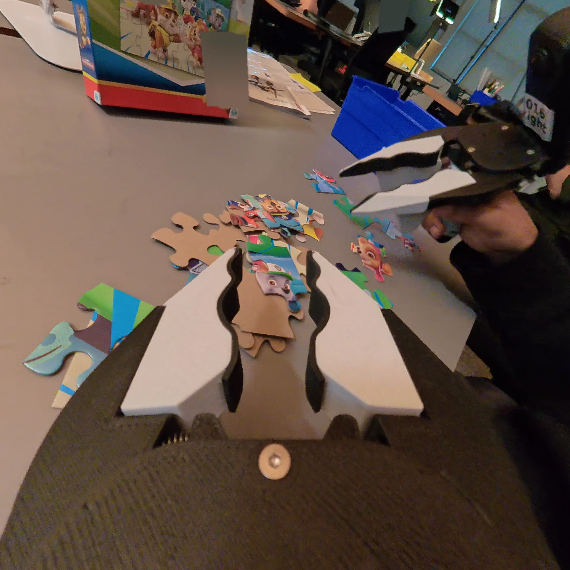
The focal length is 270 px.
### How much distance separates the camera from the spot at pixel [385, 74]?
3488 mm

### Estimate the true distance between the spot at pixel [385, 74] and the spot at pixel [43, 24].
4314 mm

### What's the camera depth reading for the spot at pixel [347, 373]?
72 mm

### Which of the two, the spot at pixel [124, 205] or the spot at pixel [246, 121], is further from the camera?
the spot at pixel [246, 121]

